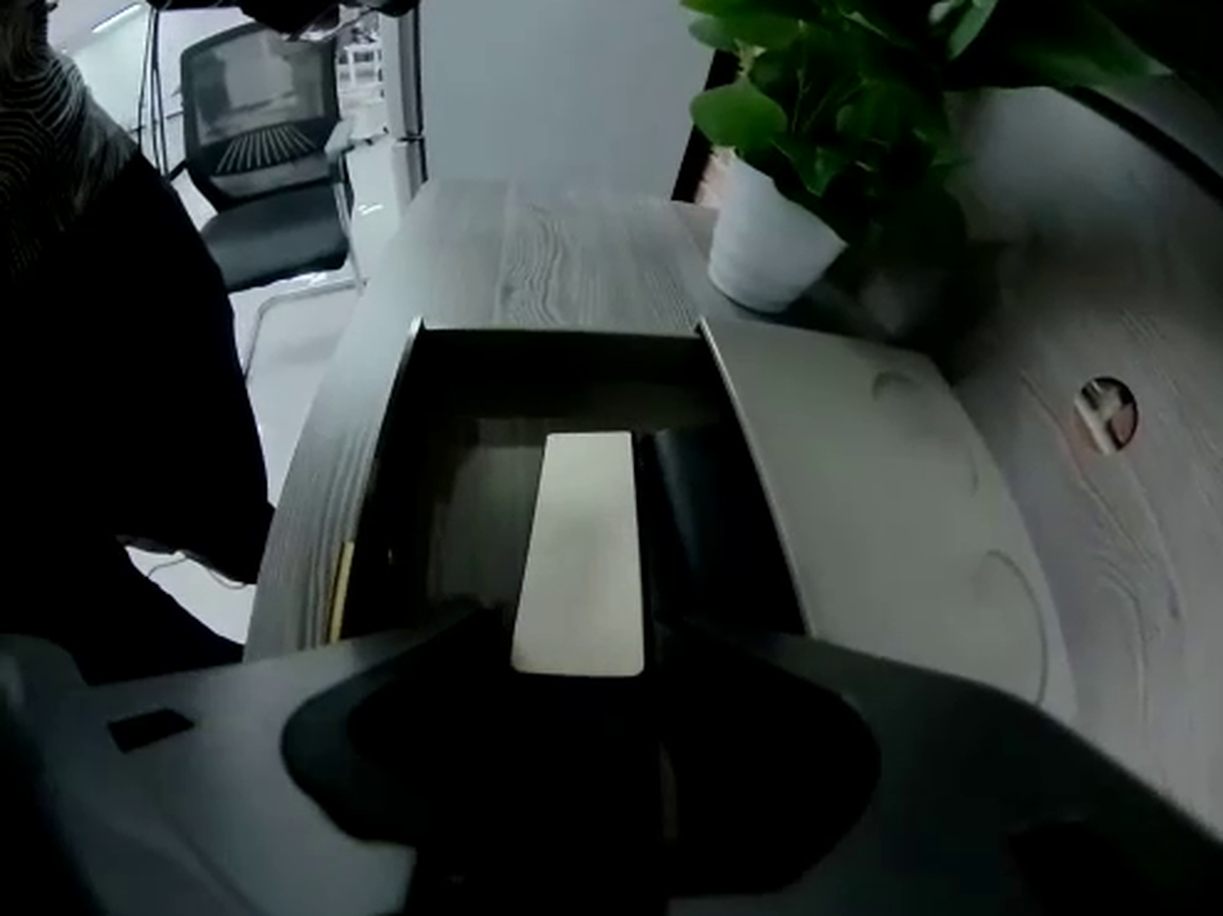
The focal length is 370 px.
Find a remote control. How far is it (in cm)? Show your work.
Location: (580, 535)
Edges: (578, 434), (578, 677)
Size in pixels = 677 - 434 = 243 px
Physical size ≈ 8.0 cm
Depth = focal length * physical size / size in pixels = 370 * 8.0 / 243 = 12.2 cm
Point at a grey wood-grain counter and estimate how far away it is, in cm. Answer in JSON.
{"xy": [516, 263], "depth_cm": 26.0}
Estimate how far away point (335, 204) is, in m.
0.829
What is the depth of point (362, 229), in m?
1.567
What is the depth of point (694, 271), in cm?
29.0
